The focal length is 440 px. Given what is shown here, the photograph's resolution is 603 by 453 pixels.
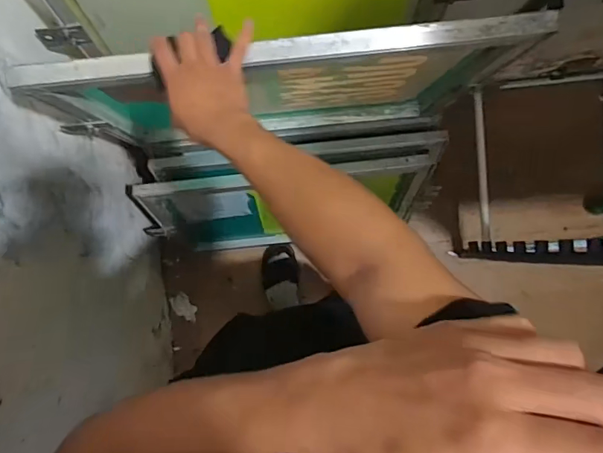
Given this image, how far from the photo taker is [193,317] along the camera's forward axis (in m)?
1.420

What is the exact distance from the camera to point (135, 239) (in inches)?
44.85

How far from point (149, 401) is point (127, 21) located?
747 mm

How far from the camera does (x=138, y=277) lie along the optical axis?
117.8 centimetres

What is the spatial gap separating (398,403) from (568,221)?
1.430m

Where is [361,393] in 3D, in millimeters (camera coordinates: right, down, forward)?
(30, 85, 232)

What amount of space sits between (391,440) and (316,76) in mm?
582

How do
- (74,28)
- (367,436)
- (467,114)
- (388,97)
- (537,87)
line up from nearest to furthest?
(367,436) → (74,28) → (388,97) → (467,114) → (537,87)

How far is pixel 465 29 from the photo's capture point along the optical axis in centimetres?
52.5

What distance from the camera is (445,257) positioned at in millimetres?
1417

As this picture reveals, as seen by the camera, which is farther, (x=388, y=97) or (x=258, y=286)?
(x=258, y=286)

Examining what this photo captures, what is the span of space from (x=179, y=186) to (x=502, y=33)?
0.738 meters

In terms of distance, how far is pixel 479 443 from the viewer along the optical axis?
0.192m

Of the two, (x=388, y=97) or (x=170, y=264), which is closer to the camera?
(x=388, y=97)

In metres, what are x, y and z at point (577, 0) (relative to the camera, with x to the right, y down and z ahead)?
(0.751, -0.620, 1.234)

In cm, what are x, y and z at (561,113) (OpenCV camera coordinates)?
(82.3, -36.2, 144.6)

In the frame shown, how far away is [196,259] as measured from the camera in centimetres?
141.4

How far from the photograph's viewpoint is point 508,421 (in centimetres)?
19.1

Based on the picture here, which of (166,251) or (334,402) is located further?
(166,251)

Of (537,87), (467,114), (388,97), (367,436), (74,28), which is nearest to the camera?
(367,436)

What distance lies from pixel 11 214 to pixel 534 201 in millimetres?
1453

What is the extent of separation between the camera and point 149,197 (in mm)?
1011

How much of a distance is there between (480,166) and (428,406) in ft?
3.794
